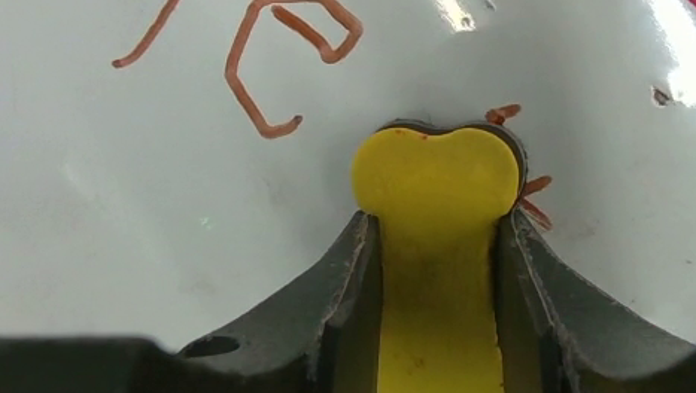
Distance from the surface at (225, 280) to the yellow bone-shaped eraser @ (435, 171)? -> 6.0 cm
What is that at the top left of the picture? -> Those are reddish-brown lines that look drawn in marker on the pale surface.
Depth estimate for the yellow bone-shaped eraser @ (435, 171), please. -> 13.4 cm
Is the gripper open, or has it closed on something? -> It is closed on the object between its fingers.
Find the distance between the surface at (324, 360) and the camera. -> 6.8 cm
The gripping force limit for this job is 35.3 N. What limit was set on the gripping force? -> 35.3 N
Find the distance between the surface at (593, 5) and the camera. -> 13.0 cm
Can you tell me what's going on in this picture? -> A gripper holds a yellow eraser with a dark underside against a shiny whitish surface that has reddish-brown marker lines on it.
